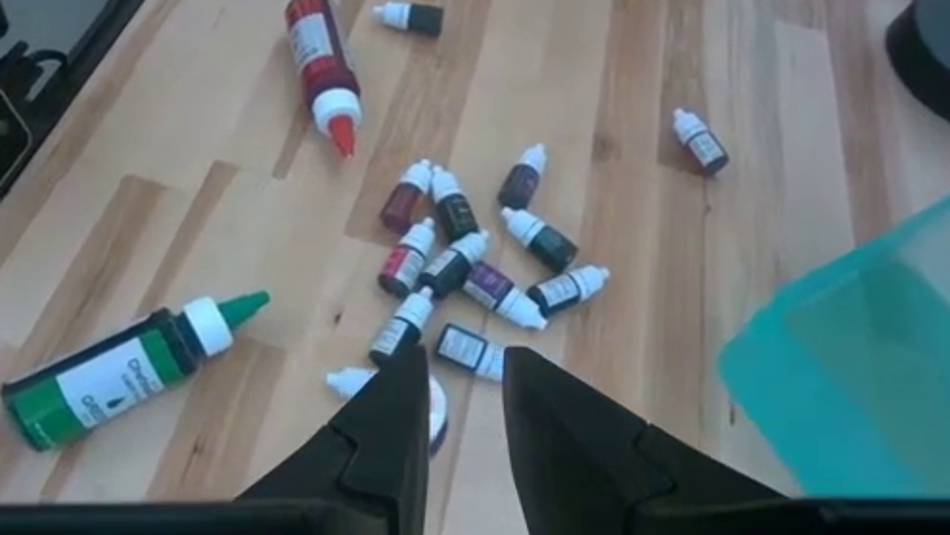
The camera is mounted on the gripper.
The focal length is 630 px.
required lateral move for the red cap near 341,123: left
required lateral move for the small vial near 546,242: right
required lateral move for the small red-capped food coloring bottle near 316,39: left
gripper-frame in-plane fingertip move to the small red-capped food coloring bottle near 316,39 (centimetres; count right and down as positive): (-6.5, -5.0)
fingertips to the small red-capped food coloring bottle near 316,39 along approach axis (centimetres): 30.5
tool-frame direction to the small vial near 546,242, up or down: down
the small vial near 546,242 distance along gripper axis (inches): 9.2
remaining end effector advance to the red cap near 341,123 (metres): 0.272
